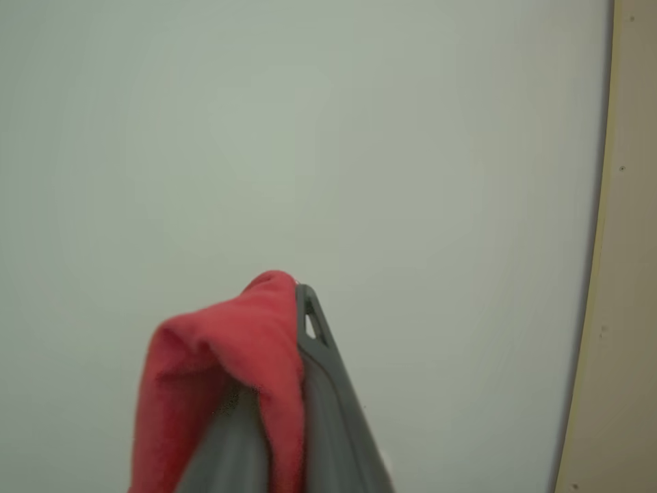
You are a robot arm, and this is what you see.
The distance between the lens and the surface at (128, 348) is 14.7 inches.
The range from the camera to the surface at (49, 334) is 13.0 inches.
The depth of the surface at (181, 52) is 15.5 inches.
